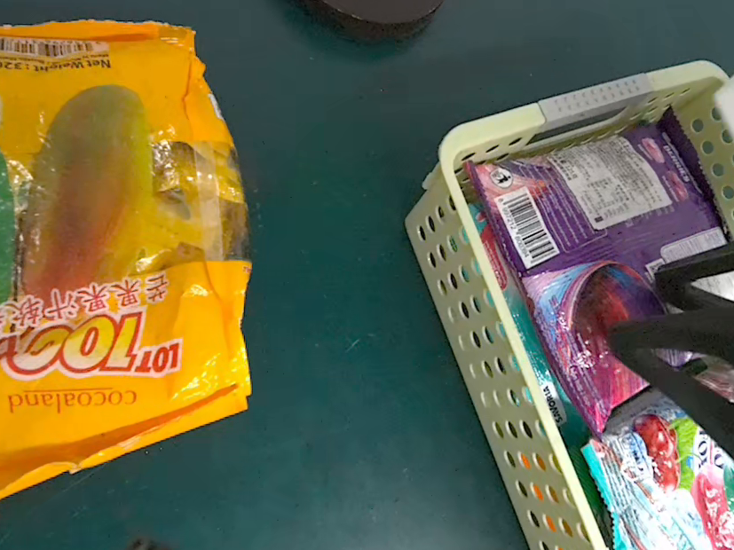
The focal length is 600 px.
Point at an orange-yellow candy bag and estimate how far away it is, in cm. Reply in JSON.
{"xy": [19, 259], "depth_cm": 22.2}
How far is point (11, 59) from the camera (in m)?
0.22
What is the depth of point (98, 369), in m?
0.22
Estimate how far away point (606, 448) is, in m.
0.28
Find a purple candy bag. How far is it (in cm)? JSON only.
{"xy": [592, 206], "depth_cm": 30.5}
